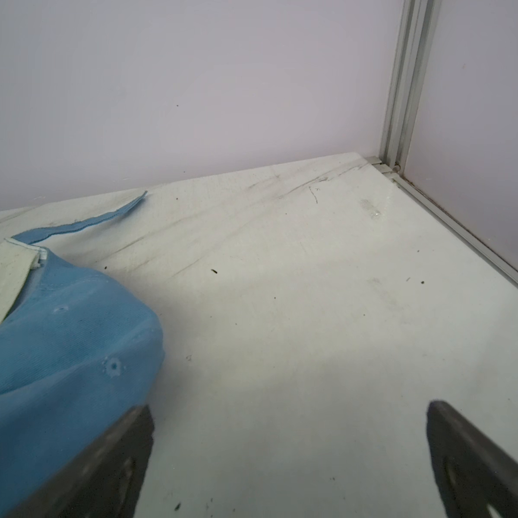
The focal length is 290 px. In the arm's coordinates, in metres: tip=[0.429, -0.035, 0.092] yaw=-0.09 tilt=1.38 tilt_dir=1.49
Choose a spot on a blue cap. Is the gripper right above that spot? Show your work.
Blue cap: pixel (11, 358)
Spot straight below the gripper: (293, 496)
Offset right in the image ≈ -0.135 m
Offset up in the image ≈ 0.036 m
Image right, in the arm's axes = (cos(yaw), sin(yaw)) = (cos(-0.09), sin(-0.09)) = (0.996, -0.090)
Image up, in the arm's axes = (-sin(yaw), cos(yaw)) = (0.090, 0.996)
Move = offset right × image right + offset up × image up = -0.135 × (0.996, -0.090) + 0.036 × (0.090, 0.996) = (-0.131, 0.048) m
Goal = tip + move = (0.429, -0.035) + (-0.131, 0.048) = (0.298, 0.013) m
Distance to move = √((-0.131)² + 0.048²) = 0.140 m
Lined up (within 0.02 m)? 0.140 ≥ 0.02, so no
